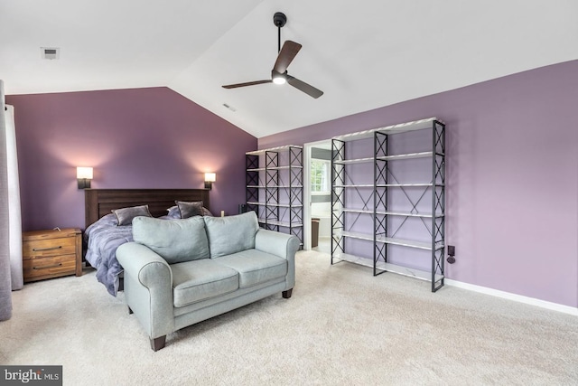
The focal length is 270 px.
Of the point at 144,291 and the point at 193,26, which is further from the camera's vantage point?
the point at 193,26

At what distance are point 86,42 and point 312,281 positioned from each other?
12.6 ft

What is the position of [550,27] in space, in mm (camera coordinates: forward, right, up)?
(2408, 2369, 1498)

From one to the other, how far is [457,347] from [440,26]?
2929 millimetres

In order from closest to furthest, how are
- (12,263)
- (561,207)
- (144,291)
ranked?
(144,291), (561,207), (12,263)

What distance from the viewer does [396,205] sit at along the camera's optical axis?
406cm

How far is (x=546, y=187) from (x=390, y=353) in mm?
2450

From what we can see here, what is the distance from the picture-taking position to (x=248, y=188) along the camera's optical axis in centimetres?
646

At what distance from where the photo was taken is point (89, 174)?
14.0 ft

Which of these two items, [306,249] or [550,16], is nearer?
[550,16]

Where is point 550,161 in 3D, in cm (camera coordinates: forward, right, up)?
(277, 273, 33)

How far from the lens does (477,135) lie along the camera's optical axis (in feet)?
10.6

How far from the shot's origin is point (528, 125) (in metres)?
2.89

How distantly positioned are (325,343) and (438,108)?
321cm

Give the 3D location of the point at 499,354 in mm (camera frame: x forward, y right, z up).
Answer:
(2033, 1613, -1237)

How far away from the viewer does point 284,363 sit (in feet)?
6.34

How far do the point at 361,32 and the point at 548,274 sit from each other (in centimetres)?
325

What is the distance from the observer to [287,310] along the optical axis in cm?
275

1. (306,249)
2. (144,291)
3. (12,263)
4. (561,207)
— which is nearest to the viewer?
(144,291)

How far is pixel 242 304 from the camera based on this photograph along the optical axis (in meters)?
2.62

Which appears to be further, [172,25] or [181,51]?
[181,51]

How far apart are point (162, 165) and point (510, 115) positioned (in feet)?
17.7

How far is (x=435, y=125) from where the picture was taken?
10.6 ft
